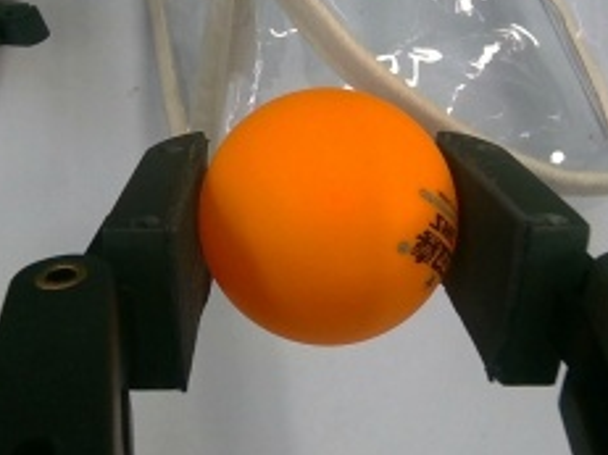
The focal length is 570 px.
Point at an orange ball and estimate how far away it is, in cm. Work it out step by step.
Pixel: (325, 219)
Edge pixels: (237, 125), (418, 305)
Size in pixels = sqrt((418 - 237)**2 + (305 - 125)**2) = 255 px
Real size ~ 4.2 cm
Distance from the camera = focal length * real size / size in pixels = 570 * 4.2 / 255 = 9.4 cm
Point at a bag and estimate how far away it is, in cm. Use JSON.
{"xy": [590, 17], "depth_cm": 34.5}
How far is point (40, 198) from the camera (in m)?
0.339
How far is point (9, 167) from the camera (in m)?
0.347
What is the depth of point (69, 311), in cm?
6.7
